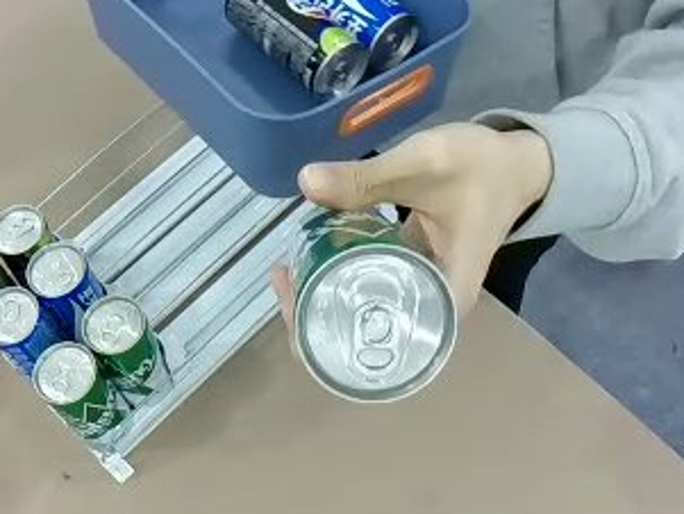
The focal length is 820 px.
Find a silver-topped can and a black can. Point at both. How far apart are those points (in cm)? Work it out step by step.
Silver-topped can: at (119, 330), depth ≈ 63.9 cm
Black can: at (294, 32), depth ≈ 56.3 cm
Offset across the image ≈ 25.4 cm
Depth offset = 63.9 − 56.3 = 7.6 cm
Total distance = √(offset across the image² + depth offset²) = √(25.4² + 7.6²) = 26.5 cm
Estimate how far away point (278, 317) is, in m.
0.784
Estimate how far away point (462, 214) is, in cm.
38.2
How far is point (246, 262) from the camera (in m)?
0.802
